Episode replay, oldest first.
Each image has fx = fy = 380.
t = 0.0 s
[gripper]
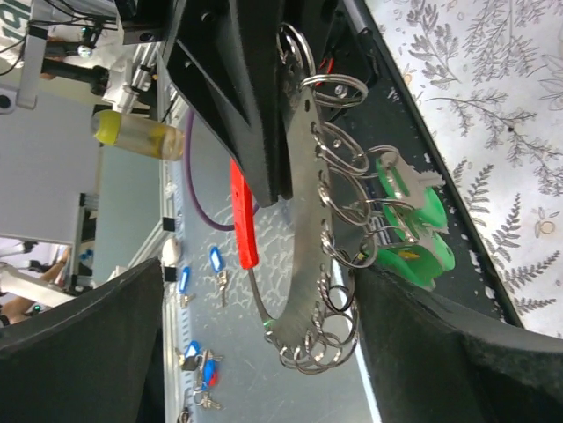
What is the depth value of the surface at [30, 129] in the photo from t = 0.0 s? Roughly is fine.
2192 mm
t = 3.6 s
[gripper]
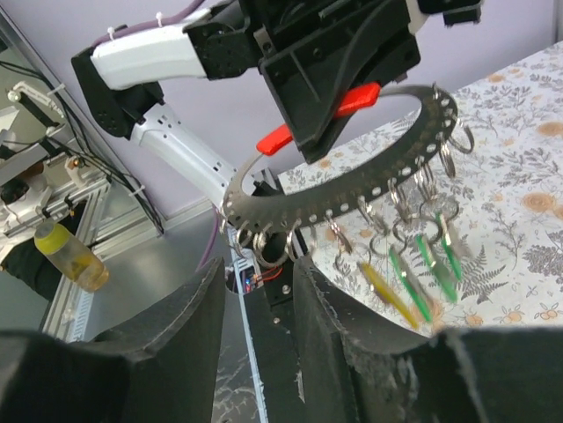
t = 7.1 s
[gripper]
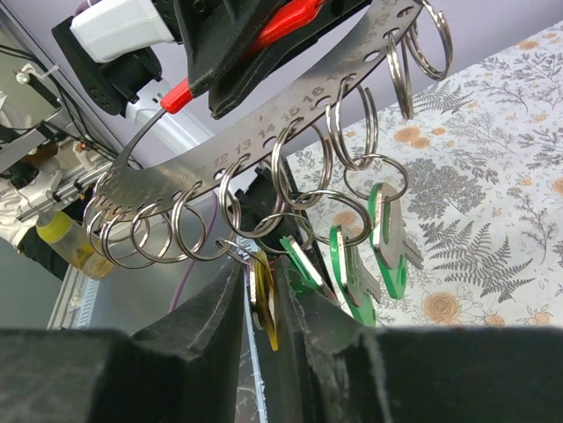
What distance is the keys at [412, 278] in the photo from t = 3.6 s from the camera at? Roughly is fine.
548 mm
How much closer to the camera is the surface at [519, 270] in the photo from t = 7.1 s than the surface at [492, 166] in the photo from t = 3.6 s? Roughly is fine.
194 mm
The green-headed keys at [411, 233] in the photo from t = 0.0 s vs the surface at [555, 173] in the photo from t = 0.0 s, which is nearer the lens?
the green-headed keys at [411, 233] in the photo from t = 0.0 s
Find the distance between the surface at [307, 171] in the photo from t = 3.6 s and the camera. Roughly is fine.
851 mm
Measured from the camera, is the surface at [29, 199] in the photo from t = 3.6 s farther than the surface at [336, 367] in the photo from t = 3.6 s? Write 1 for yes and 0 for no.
1
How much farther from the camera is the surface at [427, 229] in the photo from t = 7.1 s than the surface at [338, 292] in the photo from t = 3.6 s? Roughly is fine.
449 mm
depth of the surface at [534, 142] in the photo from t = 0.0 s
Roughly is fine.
254 mm
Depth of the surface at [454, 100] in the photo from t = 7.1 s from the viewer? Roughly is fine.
732 mm
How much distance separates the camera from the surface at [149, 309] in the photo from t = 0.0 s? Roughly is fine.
123 mm
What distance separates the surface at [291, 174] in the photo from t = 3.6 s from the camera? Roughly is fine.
869 mm
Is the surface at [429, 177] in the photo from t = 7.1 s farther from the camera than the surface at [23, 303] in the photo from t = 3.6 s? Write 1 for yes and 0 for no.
0
